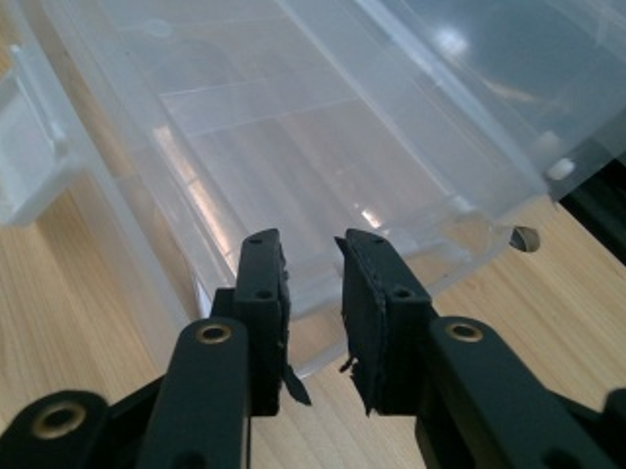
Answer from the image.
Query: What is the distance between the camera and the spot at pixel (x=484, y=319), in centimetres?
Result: 32.6
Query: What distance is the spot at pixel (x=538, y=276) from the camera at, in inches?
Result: 14.8
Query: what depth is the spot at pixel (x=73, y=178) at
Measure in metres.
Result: 0.179
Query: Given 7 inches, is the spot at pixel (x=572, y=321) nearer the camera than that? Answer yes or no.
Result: No.
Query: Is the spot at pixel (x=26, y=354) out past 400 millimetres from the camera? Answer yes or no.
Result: No.
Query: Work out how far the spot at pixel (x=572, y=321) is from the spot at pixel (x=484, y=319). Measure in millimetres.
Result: 89
